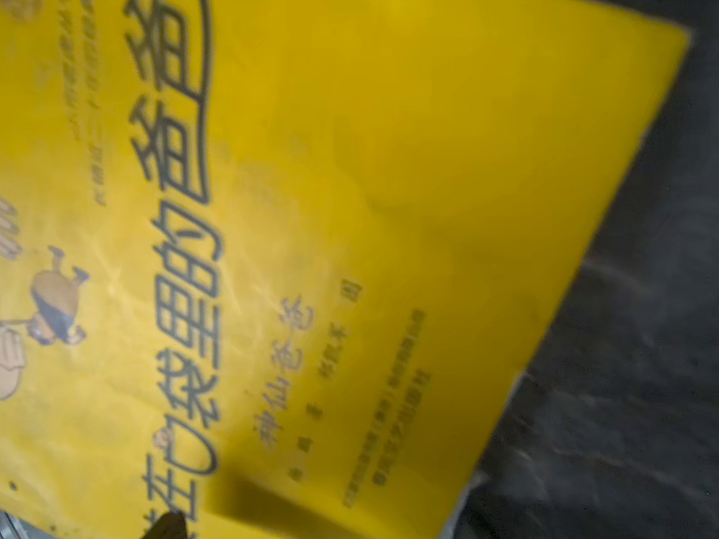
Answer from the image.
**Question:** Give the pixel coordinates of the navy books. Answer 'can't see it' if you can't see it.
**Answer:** can't see it

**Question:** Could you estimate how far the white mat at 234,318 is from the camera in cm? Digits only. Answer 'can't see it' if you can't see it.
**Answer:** can't see it

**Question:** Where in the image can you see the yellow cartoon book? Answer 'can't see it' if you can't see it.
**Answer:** 297,195

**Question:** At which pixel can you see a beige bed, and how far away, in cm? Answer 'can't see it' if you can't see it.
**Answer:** can't see it

